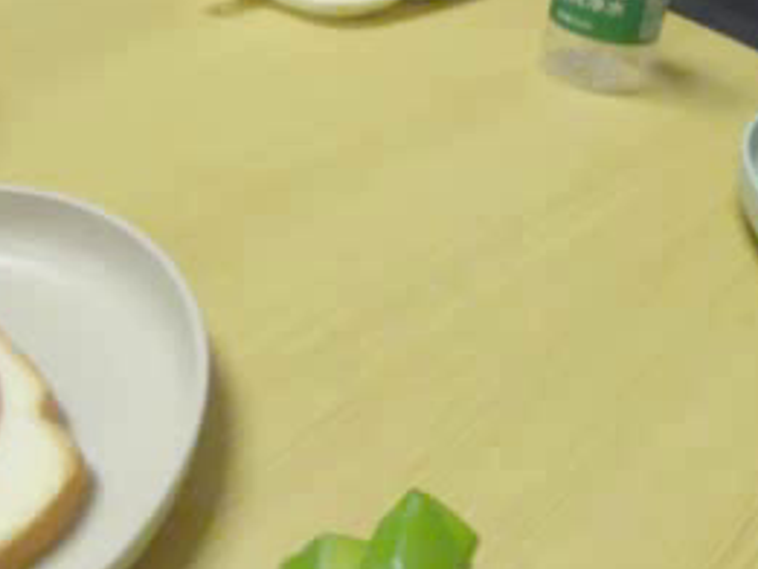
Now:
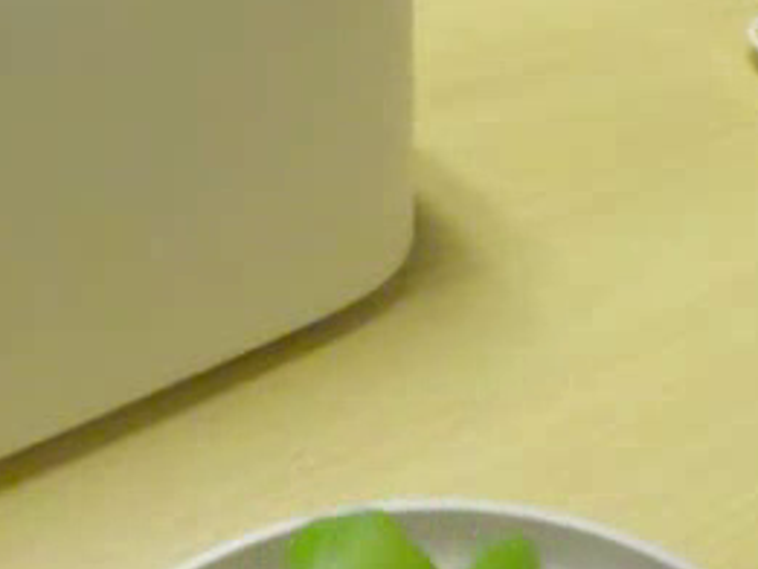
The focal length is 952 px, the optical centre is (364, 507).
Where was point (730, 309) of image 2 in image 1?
[136, 109]
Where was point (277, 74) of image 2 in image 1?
out of view
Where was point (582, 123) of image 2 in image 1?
[52, 35]
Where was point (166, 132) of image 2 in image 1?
out of view
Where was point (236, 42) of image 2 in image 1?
out of view
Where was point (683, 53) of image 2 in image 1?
out of view
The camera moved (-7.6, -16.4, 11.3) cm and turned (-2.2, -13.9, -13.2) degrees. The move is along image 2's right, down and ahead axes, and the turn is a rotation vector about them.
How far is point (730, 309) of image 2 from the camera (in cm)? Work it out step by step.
Match in image 1: (136, 109)
Lens distortion: too large to triangulate
Depth ≈ 29.2 cm
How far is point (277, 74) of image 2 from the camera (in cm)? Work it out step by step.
Match in image 1: out of view, so can't triangulate
Depth ≈ 18.7 cm
